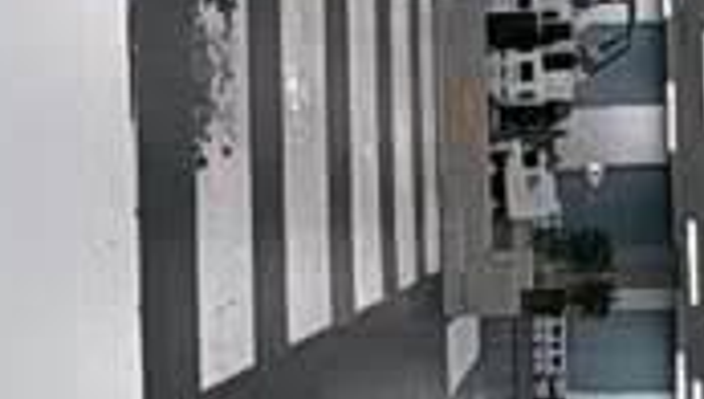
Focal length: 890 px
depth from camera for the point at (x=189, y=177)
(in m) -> Somewhere near 2.46 metres.
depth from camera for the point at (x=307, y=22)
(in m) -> Somewhere near 3.53 metres.
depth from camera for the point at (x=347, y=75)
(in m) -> Somewhere near 4.11 metres.
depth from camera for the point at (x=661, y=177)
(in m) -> Somewhere near 12.95 metres.
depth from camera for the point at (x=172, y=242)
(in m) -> Somewhere near 2.37 metres.
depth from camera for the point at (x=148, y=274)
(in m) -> Somewhere near 2.23 metres.
